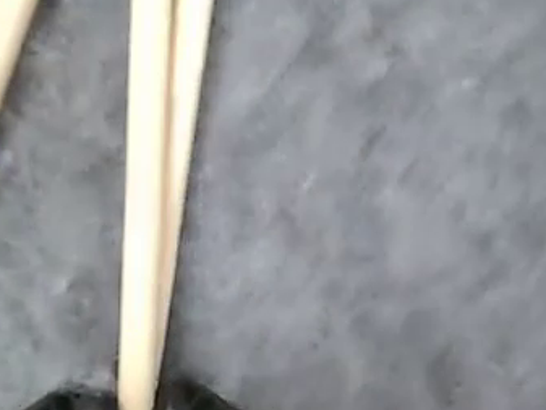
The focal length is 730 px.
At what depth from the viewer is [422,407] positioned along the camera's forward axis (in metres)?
0.124

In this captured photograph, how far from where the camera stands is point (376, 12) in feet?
0.370

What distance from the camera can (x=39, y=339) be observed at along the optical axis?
4.45 inches

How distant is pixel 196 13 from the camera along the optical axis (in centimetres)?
10.8

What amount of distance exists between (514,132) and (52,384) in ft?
0.272

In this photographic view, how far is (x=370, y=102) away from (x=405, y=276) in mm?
28

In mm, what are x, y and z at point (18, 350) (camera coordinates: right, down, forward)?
(-41, 23, 113)

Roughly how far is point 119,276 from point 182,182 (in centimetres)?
1.8

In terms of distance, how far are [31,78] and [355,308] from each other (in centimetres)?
6.2

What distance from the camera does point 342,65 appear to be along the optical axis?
0.113 m

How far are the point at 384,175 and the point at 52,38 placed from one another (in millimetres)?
54

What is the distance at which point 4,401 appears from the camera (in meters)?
0.114

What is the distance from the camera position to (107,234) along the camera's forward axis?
0.368ft

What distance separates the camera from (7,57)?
0.103 metres

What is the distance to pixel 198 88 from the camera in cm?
11.0

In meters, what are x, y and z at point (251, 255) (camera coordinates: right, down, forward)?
(-0.003, 0.008, 0.116)

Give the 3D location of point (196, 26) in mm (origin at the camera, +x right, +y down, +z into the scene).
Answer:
(-11, -26, 108)

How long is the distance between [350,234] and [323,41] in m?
0.029
